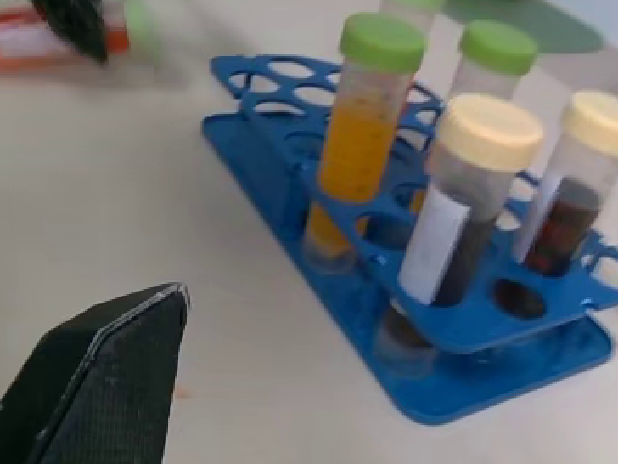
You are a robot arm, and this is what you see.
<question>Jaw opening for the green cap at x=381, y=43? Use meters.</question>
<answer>That'd be about 0.033 m.</answer>
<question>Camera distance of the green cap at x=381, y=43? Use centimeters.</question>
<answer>Looks like 26.4 cm.</answer>
